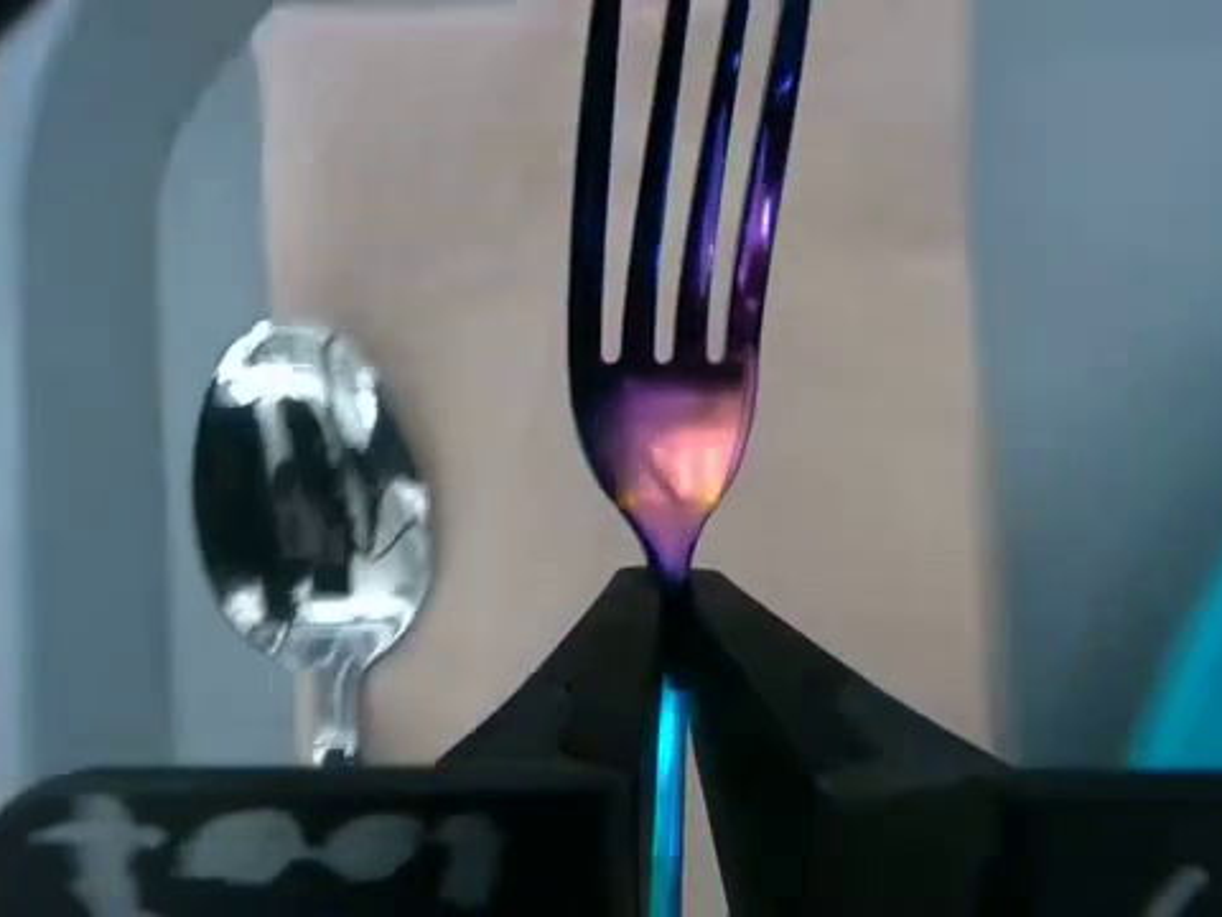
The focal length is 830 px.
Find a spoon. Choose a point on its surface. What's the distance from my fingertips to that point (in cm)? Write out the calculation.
Where the fingertips would meet: pixel (681, 610), depth: about 11.0 cm
Spoon: pixel (311, 492), depth: about 13.3 cm
Forward = object depth - fingertip depth = 13.3 - 11.0 = 2.3 cm
Right of the fingertips: about -5.7 cm
Down from the fingertips: about -1.5 cm
Distance = sqrt(forward^2 + right^2 + down^2) = sqrt(2.3^2 + (-5.7)^2 + (-1.5)^2) = 6.3 cm
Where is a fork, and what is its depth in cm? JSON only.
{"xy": [663, 411], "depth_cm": 9.6}
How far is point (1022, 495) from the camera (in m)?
0.136
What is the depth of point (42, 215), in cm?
13.8
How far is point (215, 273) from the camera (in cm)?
14.7
